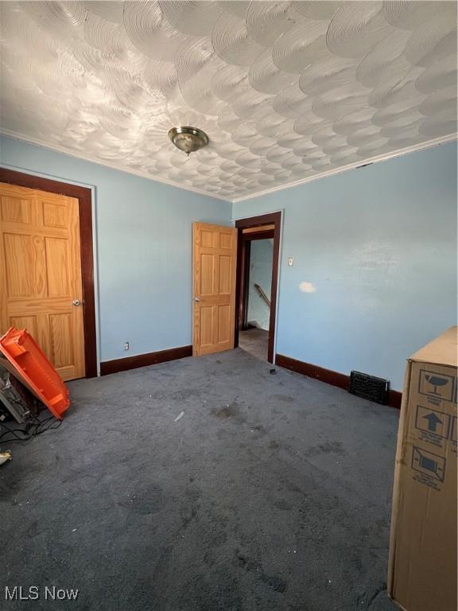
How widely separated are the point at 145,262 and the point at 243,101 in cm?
216

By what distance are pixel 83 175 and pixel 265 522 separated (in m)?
3.47

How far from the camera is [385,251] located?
258 cm

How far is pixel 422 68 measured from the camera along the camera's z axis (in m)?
1.43

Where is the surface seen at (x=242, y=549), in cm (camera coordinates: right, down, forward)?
(6, 116, 119)

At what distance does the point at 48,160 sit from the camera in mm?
2557

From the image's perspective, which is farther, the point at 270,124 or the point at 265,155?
the point at 265,155

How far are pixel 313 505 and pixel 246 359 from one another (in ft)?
8.10

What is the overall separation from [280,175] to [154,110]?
170 centimetres

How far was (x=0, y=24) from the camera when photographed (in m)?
1.25

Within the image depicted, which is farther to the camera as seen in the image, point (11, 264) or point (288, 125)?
point (11, 264)

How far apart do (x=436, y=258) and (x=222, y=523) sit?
2672 millimetres

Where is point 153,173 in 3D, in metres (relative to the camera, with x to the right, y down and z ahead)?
(-0.95, -1.66, 3.13)

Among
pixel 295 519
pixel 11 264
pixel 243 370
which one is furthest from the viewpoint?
pixel 243 370

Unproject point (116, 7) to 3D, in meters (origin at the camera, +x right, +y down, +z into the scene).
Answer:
(-0.52, -1.38, 1.16)

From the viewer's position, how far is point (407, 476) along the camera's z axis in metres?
0.82

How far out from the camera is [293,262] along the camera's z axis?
3396 millimetres

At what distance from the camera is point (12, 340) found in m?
2.02

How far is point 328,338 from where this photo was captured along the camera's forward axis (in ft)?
10.1

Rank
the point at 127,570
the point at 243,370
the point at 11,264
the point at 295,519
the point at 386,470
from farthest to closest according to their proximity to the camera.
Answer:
the point at 243,370 > the point at 11,264 > the point at 386,470 > the point at 295,519 > the point at 127,570

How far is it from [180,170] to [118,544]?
3.30 metres

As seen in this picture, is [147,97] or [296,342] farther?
[296,342]

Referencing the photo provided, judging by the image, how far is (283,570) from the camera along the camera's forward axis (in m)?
1.11
